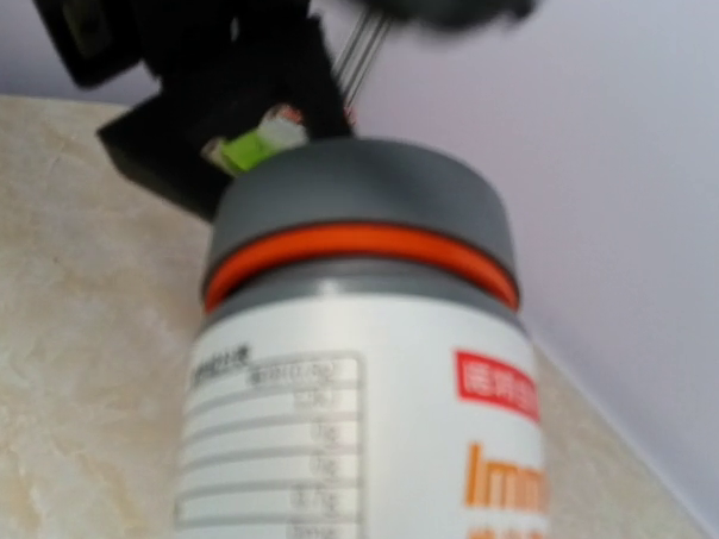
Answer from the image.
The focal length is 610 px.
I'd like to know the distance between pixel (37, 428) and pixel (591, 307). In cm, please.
Around 54.1 centimeters

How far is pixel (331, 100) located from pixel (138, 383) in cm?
Around 27.1 centimeters

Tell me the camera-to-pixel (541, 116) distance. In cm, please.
Around 66.6 centimeters

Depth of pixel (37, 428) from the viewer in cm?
Around 30.7 centimeters

